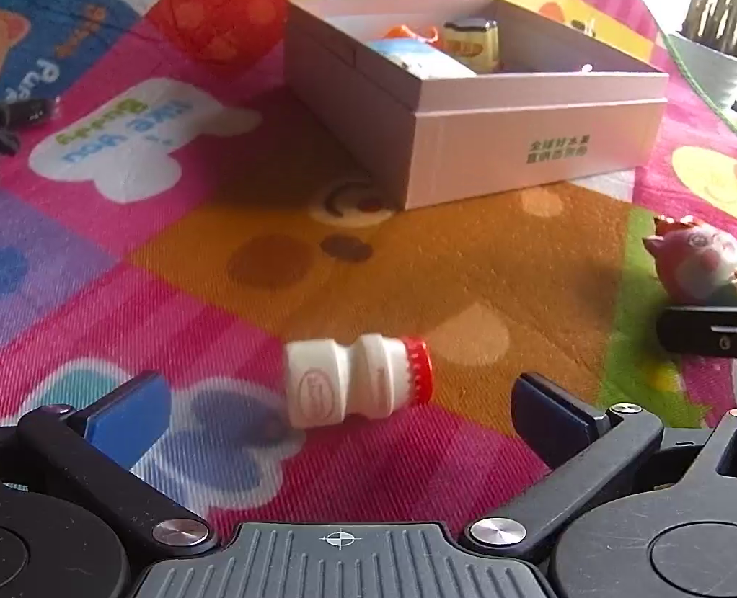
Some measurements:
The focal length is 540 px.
**distance camera point column 624, row 594
[1] 0.03 m
[2] 0.05 m**
2

**is point column 711, row 444 closer than 0.12 m to the camera
[1] Yes
[2] No**
1

**At what distance from the camera does point column 157, row 221 appear?
[1] 0.48 m
[2] 0.25 m
[3] 1.77 m
[4] 0.92 m**
2

**What's the distance between point column 344, row 229 and point column 329, row 16?
[1] 0.21 m
[2] 0.43 m**
1

**Next, the distance between point column 157, row 221 and point column 624, row 594.
[1] 0.25 m
[2] 0.12 m**
1

